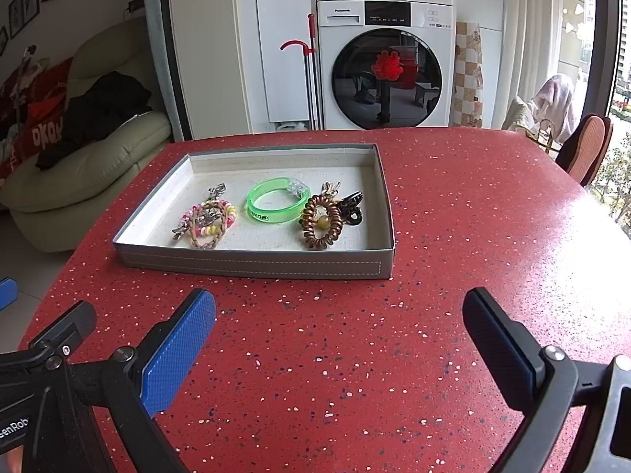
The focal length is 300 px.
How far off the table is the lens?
It's 0.199 meters up.
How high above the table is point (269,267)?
Its height is 0.016 meters.
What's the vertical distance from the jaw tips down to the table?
I'd estimate 0.094 meters.
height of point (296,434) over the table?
Its height is 0.000 meters.
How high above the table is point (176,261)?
It's 0.019 meters up.
